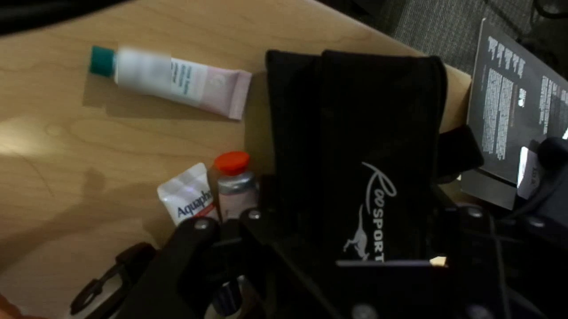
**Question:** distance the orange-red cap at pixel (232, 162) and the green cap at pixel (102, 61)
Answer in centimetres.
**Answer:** Approximately 7.0 centimeters.

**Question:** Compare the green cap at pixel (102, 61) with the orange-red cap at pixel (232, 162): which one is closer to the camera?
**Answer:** The green cap.

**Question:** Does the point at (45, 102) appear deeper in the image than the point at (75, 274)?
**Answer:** No.

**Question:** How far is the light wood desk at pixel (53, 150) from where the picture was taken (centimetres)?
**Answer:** Approximately 14.2 centimeters.

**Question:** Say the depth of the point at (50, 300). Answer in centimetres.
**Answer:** Approximately 15.7 centimeters.

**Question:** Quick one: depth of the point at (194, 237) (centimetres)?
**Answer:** Approximately 10.6 centimeters.

